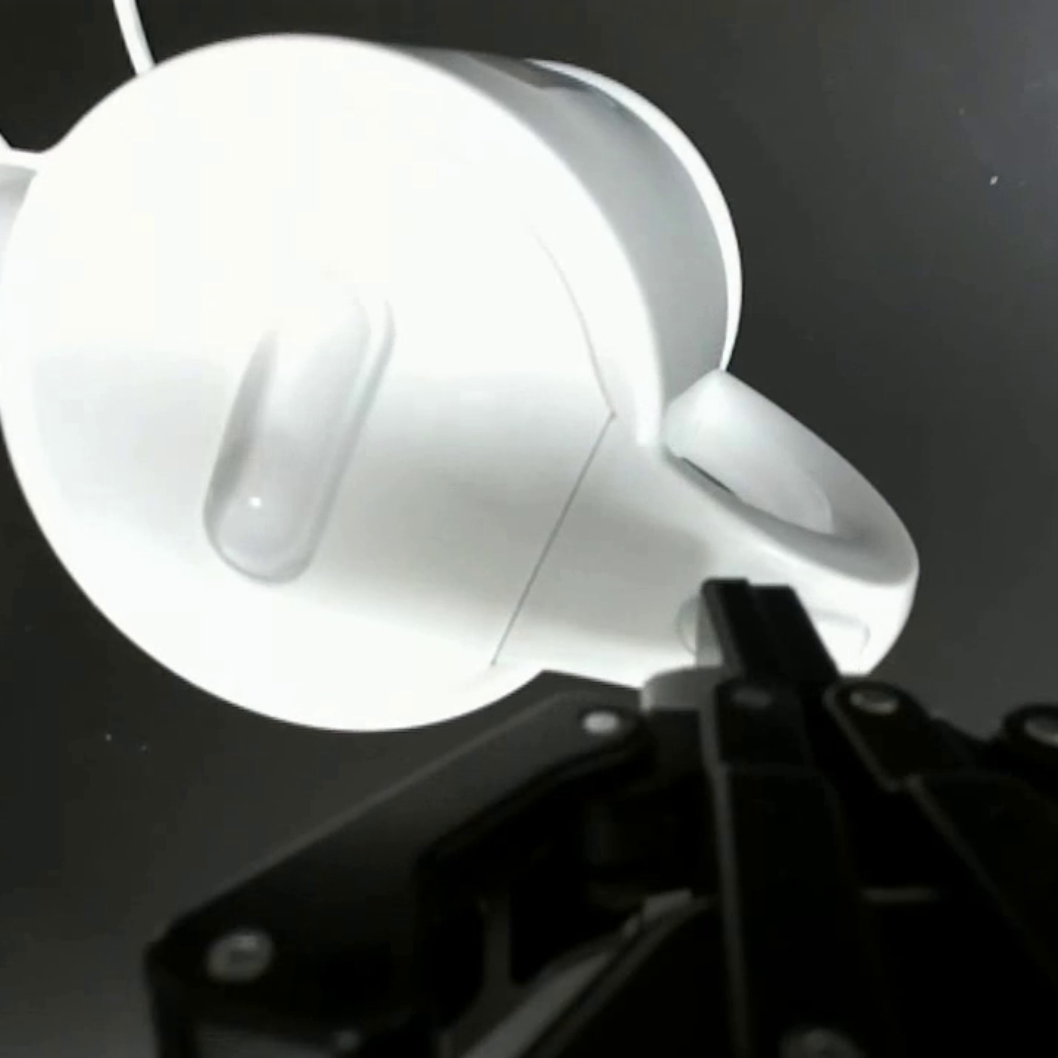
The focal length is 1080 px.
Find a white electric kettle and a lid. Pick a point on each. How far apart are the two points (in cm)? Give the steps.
White electric kettle: pixel (335, 306), depth ≈ 17.4 cm
Lid: pixel (301, 406), depth ≈ 18.0 cm
Gap in the image plane ≈ 1.7 cm
Depth gap = 18.0 − 17.4 = 0.6 cm
Total distance = √(gap in the image plane² + depth gap²) = √(1.7² + 0.6²) = 1.8 cm
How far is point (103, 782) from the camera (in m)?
0.457
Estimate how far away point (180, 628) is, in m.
0.200
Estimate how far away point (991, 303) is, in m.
0.325
